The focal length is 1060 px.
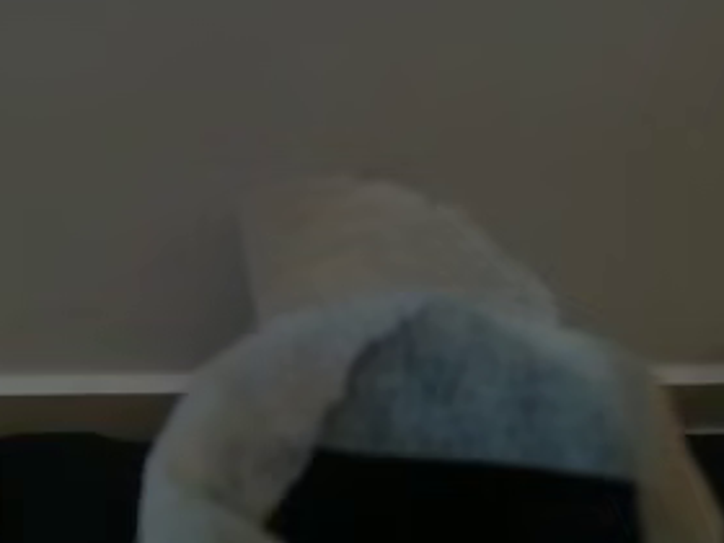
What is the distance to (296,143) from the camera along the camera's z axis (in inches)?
21.01

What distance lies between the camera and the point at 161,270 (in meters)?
0.62

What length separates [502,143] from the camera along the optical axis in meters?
0.55

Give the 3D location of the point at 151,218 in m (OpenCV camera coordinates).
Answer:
(-0.117, -0.029, 0.573)

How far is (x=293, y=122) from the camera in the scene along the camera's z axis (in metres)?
0.52

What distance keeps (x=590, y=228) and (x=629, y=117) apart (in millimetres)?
96

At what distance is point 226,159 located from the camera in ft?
1.76

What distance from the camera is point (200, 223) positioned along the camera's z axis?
0.58 metres

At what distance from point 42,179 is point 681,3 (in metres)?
0.32

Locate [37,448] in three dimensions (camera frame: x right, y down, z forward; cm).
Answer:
(-23.5, 12.8, 74.5)

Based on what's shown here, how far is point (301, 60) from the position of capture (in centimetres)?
48.5

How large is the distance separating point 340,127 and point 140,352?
253mm

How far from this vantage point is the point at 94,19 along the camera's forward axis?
0.45m

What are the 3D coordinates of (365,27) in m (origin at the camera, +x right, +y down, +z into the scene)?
(0.001, -0.110, 0.473)

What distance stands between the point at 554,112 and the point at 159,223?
0.22 m

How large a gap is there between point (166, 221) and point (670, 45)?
0.28 meters

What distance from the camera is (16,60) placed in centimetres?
46.4
